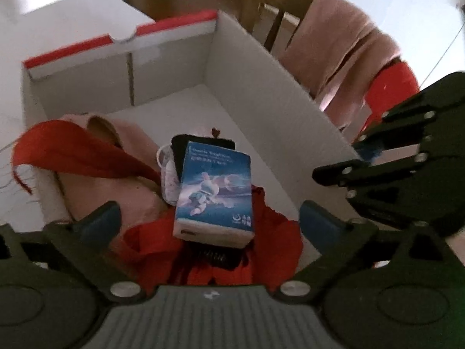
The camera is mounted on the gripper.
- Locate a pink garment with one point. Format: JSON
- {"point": [120, 186]}
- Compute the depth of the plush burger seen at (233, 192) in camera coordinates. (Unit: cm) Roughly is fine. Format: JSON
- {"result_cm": null}
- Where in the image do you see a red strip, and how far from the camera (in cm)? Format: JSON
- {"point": [74, 151], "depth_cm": 19}
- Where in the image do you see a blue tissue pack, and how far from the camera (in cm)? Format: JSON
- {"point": [216, 190], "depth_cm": 19}
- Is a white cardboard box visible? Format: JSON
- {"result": true}
